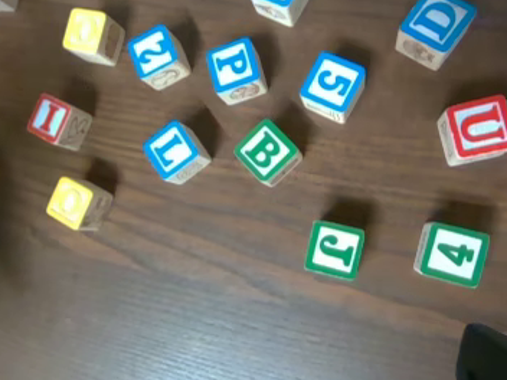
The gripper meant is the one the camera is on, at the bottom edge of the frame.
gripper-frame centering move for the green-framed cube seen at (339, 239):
78mm to the right; 60mm down
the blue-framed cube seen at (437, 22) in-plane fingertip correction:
131mm to the right; 57mm up
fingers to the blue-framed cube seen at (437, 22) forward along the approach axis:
212mm
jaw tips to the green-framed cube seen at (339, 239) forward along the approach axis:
170mm
